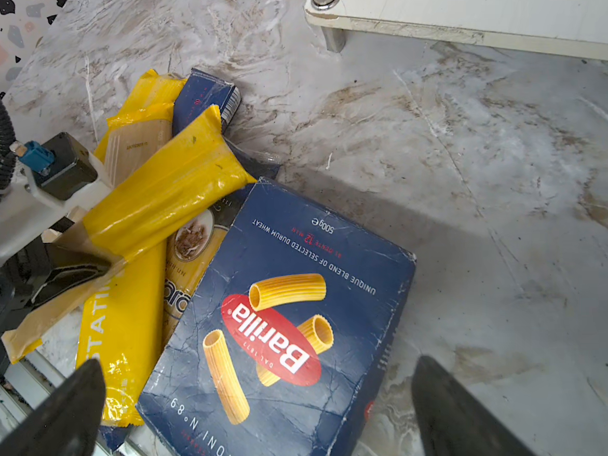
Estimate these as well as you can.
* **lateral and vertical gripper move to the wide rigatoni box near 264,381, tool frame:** 0.3 centimetres right / 14.4 centimetres down.
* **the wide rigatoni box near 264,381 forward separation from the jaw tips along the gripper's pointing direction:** 9.9 centimetres.
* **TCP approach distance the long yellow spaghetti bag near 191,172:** 23.5 centimetres.
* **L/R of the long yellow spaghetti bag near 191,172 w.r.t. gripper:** Left.
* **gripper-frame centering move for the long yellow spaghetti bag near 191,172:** 6.6 centimetres left / 5.5 centimetres down.
